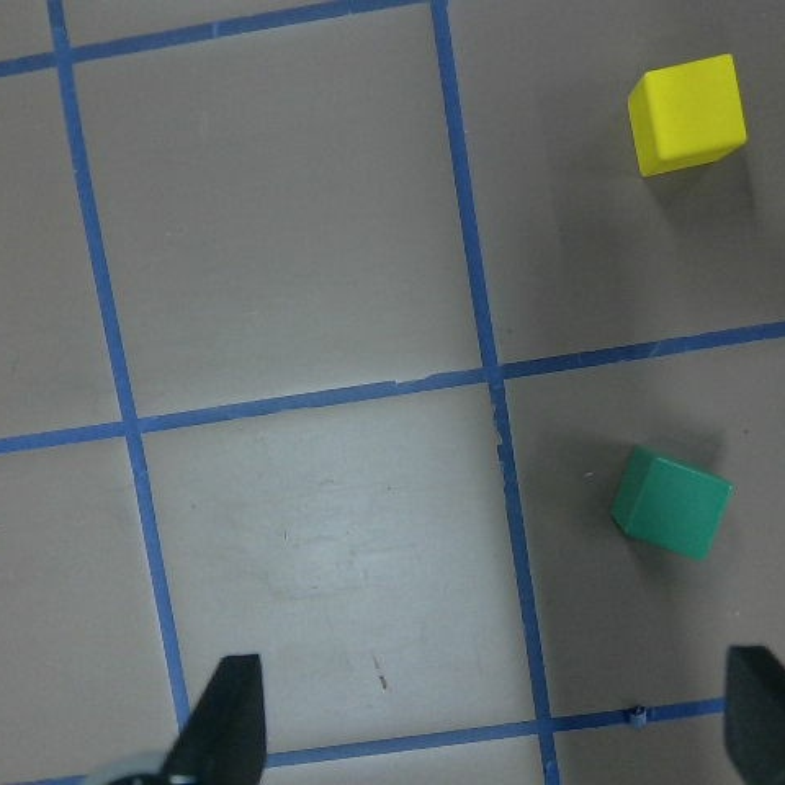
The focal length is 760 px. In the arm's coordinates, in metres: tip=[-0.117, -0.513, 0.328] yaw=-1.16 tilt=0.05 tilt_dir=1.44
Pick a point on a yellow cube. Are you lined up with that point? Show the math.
Yellow cube: at (684, 107)
Spot straight below the gripper: (472, 443)
Gap right in the picture ~ 0.119 m
Gap up in the picture ~ 0.196 m
Picture right, in the arm's axes = (cos(yaw), sin(yaw)) = (cos(-1.16), sin(-1.16)) = (0.399, -0.917)
Picture up, in the arm's axes = (-sin(yaw), cos(yaw)) = (0.917, 0.399)
Move = gap right * picture right + gap up * picture up = 0.119 * (0.399, -0.917) + 0.196 * (0.917, 0.399) = (0.227, -0.031) m
New position = tip + move = (-0.117, -0.513) + (0.227, -0.031) = (0.110, -0.544) m
Length of the move = sqrt(0.227**2 + (-0.031)**2) = 0.229 m
Lined up (within 0.02 m)? 0.229 >= 0.02, so no
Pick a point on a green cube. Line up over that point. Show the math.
Green cube: at (671, 506)
Spot straight below the gripper: (472, 443)
Gap right in the picture ~ 0.116 m
Gap up in the picture ~ -0.031 m
Picture right, in the arm's axes = (cos(yaw), sin(yaw)) = (cos(-1.16), sin(-1.16)) = (0.399, -0.917)
Picture up, in the arm's axes = (-sin(yaw), cos(yaw)) = (0.917, 0.399)
Move = gap right * picture right + gap up * picture up = 0.116 * (0.399, -0.917) + (-0.031) * (0.917, 0.399) = (0.018, -0.119) m
New position = tip + move = (-0.117, -0.513) + (0.018, -0.119) = (-0.099, -0.632) m
Length of the move = sqrt(0.018**2 + (-0.119)**2) = 0.120 m
Lined up before the move (within 0.02 m)? 0.120 >= 0.02, so no
